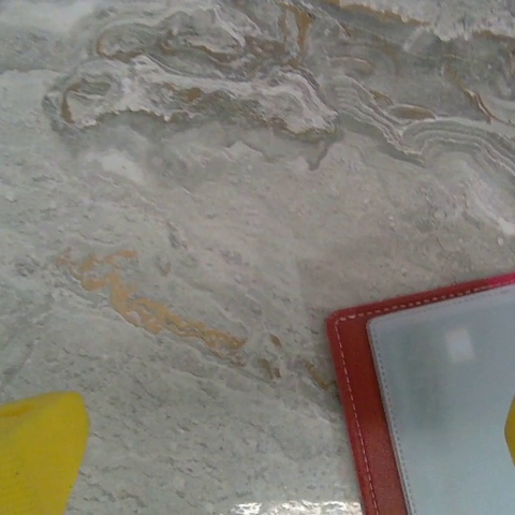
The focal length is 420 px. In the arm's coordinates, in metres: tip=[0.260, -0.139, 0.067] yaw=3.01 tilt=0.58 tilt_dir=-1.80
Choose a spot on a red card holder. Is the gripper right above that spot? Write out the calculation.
Red card holder: at (351, 349)
Where the gripper would land: (287, 379)
Gap right in the picture ≈ 0.022 m
Gap up in the picture ≈ 0.010 m
Picture right, in the arm's axes = (cos(yaw), sin(yaw)) = (cos(3.01), sin(3.01)) = (-0.991, 0.131)
Picture up, in the arm's axes = (-sin(yaw), cos(yaw)) = (-0.131, -0.991)
Move = gap right * picture right + gap up * picture up = 0.022 * (-0.991, 0.131) + 0.010 * (-0.131, -0.991) = (-0.023, -0.007) m
Goal = tip + move = (0.260, -0.139) + (-0.023, -0.007) = (0.237, -0.146) m
Distance to move = sqrt((-0.023)^2 + (-0.007)^2) = 0.024 m
Lined up (within 0.02 m)? 0.024 >= 0.02, so no
